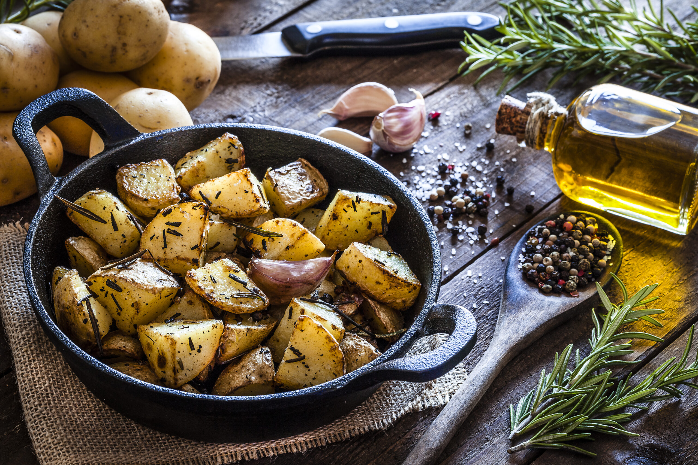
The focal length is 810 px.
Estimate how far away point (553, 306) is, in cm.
42.4
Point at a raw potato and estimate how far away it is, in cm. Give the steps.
Location: (146, 114)
Edge pixels: (92, 131), (181, 102)
Size in the image = √((181 - 92)² + (131 - 102)²) = 94 px
Actual size ≈ 5.4 cm
Depth = focal length · actual size / size in the image = 810 · 5.4 / 94 = 46.5 cm
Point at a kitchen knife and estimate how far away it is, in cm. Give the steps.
Location: (361, 37)
Edge pixels: (219, 47), (498, 22)
Size in the image = √((498 - 219)² + (47 - 22)²) = 280 px
Actual size ≈ 20.1 cm
Depth = focal length · actual size / size in the image = 810 · 20.1 / 280 = 58.1 cm
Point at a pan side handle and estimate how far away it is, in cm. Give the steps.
Location: (66, 107)
Edge pixels: (17, 142), (115, 110)
Size in the image = √((115 - 17)² + (142 - 110)²) = 103 px
Actual size ≈ 5.1 cm
Depth = focal length · actual size / size in the image = 810 · 5.1 / 103 = 40.1 cm
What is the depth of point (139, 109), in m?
0.456
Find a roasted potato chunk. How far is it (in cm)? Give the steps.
Location: (133, 293)
Edge pixels: (90, 290), (175, 294)
Size in the image = √((175 - 90)² + (294 - 290)²) = 85 px
Actual size ≈ 3.8 cm
Depth = focal length · actual size / size in the image = 810 · 3.8 / 85 = 36.2 cm
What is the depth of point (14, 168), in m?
0.447
